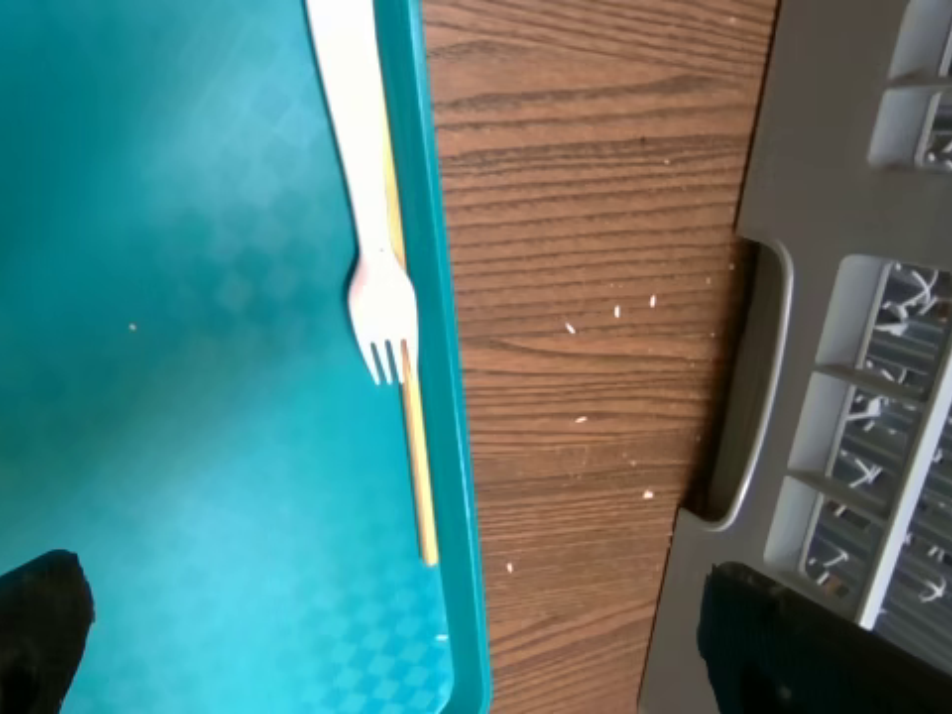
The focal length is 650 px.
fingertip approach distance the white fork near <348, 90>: 17 cm.
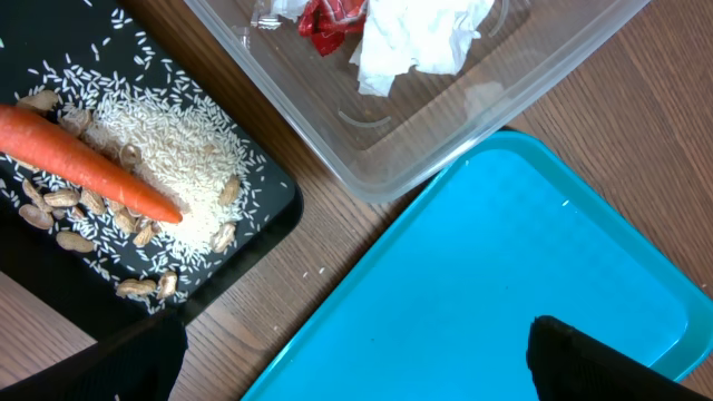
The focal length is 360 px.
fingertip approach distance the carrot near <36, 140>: 15 cm.
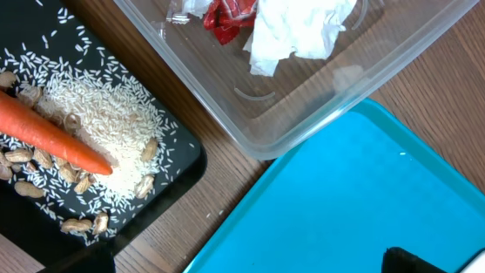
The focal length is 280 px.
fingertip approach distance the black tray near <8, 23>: 19 cm.
